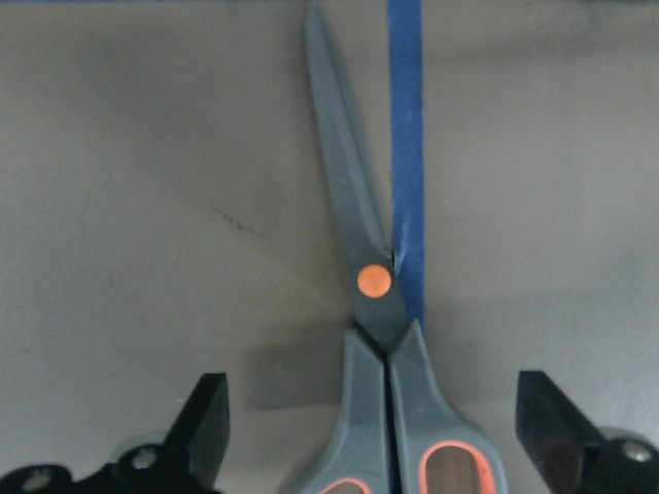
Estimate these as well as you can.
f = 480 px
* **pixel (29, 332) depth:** 14.5 centimetres.
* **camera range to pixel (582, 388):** 16.0 centimetres.
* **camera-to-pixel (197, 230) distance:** 14.5 centimetres.
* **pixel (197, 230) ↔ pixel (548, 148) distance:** 11.3 centimetres.
